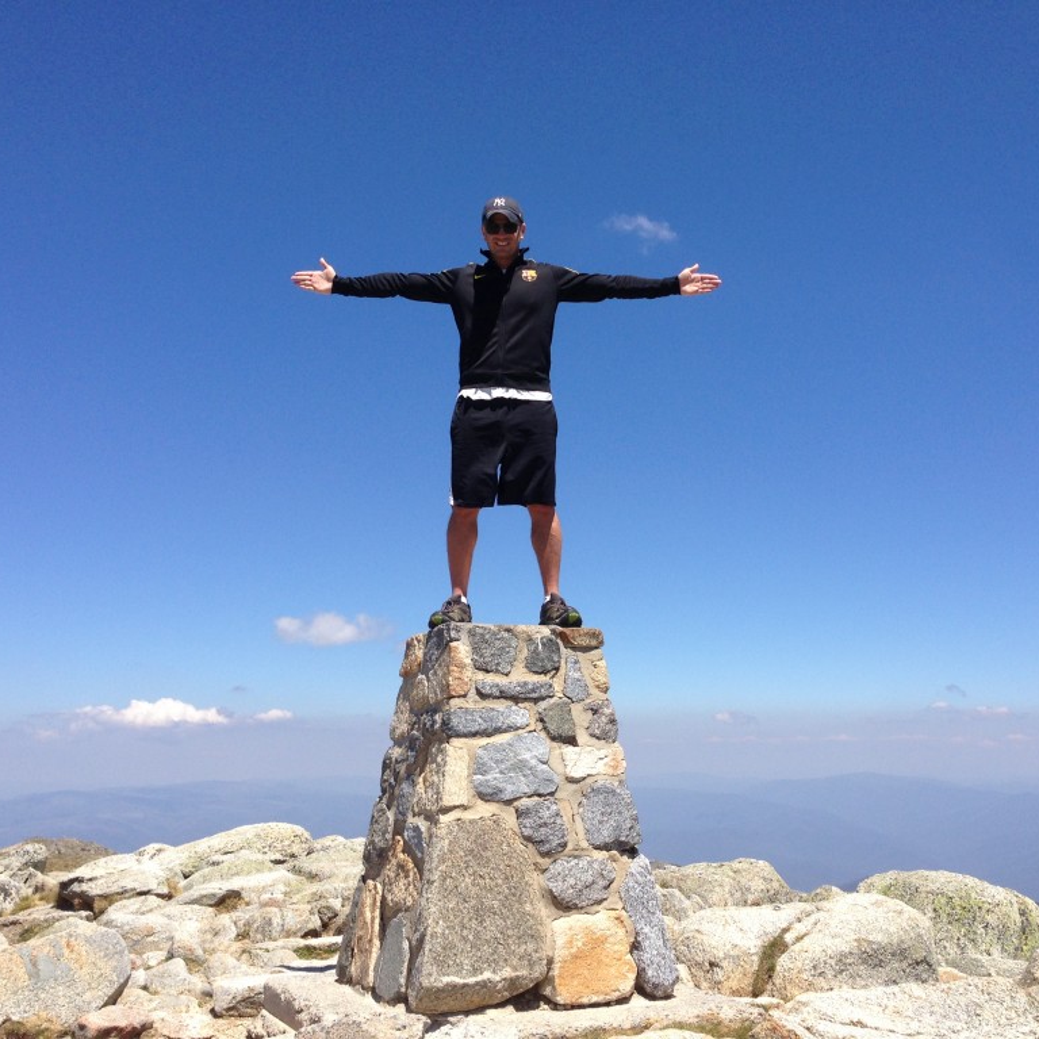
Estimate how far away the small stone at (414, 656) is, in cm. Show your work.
Endpoints: (418, 633), (408, 679)
Physical size ≈ 35.2 cm
Size in the image = √((418 - 408)² + (679 - 633)²) = 47 px
Focal length ≈ 910 px
Depth = focal length · physical size / size in the image = 910 · 35.2 / 47 = 681.5 cm
